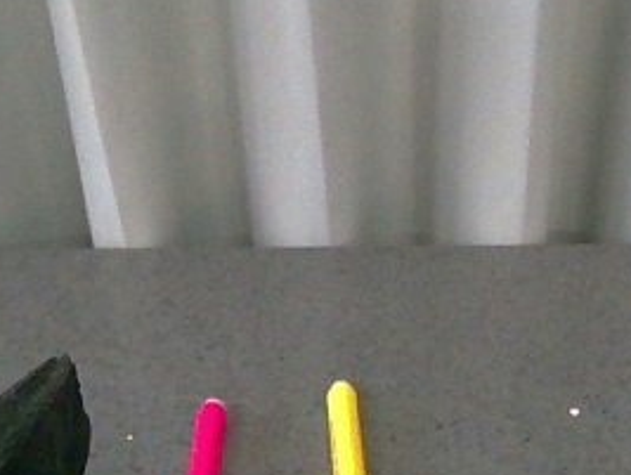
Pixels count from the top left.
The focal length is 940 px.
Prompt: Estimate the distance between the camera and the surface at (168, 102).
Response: 666 mm

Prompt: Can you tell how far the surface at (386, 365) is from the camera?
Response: 555 mm

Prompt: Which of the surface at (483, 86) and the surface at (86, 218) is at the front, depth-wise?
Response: the surface at (483, 86)

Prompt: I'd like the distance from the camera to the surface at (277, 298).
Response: 622 mm

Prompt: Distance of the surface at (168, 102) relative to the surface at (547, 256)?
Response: 285 mm

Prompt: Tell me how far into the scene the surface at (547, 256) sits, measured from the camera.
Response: 644 mm

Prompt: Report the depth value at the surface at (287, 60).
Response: 601 mm

